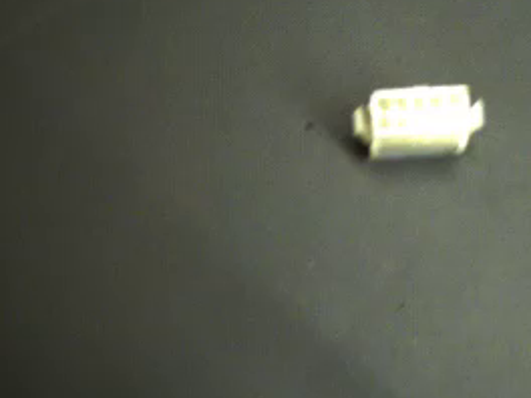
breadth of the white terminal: 1.6 cm
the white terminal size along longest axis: 2.8 cm
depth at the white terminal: 26.3 cm
